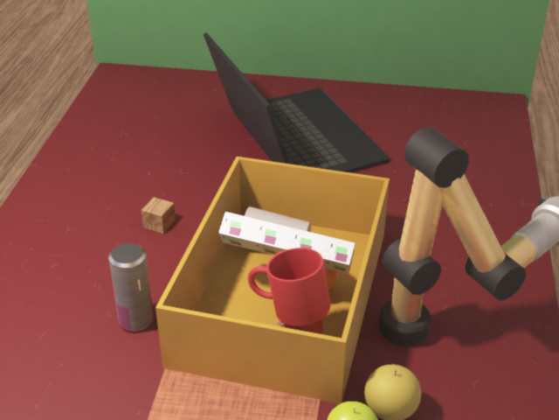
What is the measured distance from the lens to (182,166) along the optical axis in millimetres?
1634

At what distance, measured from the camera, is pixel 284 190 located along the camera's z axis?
145.4cm

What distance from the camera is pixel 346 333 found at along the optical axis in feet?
3.65

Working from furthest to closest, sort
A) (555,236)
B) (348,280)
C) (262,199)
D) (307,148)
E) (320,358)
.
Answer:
(307,148), (262,199), (348,280), (555,236), (320,358)

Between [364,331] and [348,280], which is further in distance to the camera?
[348,280]

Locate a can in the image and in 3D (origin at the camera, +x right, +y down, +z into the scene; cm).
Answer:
(131, 287), at (-21.2, 11.1, 122.4)

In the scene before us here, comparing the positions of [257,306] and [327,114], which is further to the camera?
[327,114]

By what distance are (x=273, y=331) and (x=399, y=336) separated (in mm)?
222

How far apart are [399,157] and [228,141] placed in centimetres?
34.0

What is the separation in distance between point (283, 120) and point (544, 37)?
263.6cm

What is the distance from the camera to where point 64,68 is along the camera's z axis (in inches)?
147.06

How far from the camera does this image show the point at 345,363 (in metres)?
1.14

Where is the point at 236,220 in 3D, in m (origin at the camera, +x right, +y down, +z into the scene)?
(-0.065, 0.015, 1.275)

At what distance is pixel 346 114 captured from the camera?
5.802ft

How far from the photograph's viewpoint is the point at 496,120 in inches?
69.78

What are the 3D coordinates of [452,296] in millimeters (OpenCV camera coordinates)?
(273, 136, 1346)

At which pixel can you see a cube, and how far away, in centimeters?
(158,215), 144.8 centimeters

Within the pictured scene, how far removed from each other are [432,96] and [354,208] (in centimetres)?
52.0

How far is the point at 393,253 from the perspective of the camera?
1203 mm
